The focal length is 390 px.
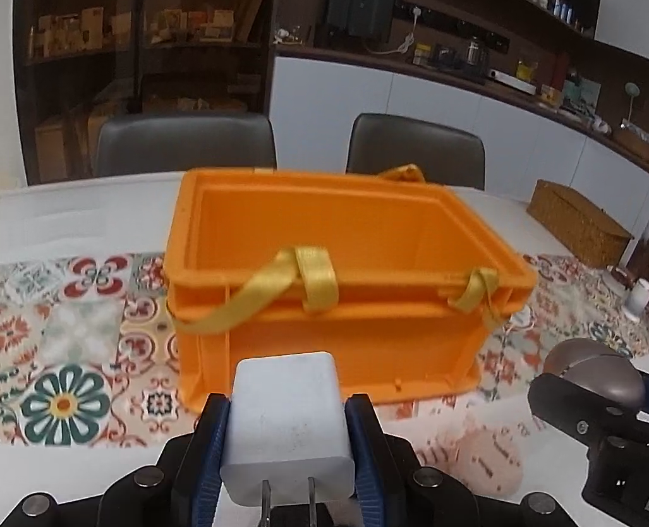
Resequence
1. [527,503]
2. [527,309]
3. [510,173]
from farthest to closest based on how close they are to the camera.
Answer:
[510,173], [527,309], [527,503]

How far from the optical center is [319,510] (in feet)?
0.749

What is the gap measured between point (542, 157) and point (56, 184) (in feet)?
6.004

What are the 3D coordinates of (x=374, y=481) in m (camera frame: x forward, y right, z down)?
(0.072, 0.011, 0.046)

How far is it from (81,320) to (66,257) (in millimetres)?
146

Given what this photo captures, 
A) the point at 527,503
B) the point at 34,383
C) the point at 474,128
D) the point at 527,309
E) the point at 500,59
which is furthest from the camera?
the point at 500,59

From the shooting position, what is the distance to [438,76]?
1.238 meters

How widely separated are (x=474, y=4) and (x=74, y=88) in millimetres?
1786

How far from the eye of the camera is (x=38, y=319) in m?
0.350

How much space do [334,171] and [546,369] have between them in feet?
3.998

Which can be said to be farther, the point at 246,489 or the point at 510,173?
the point at 510,173

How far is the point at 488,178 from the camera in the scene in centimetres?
152.9

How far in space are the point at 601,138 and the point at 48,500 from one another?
2.177 metres

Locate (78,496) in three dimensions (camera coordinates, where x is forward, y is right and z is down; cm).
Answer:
(21.0, -18.4, 17.3)

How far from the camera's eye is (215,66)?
1485 millimetres

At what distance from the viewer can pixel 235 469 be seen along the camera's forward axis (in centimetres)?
8.8

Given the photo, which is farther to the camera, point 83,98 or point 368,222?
point 83,98

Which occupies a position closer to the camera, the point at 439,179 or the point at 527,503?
the point at 527,503

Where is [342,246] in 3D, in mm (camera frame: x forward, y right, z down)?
(444, 21, -19)

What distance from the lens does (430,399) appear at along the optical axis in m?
0.360

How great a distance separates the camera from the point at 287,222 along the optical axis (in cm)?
41.1

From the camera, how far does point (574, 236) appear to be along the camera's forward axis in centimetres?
75.4

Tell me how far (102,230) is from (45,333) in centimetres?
22.8
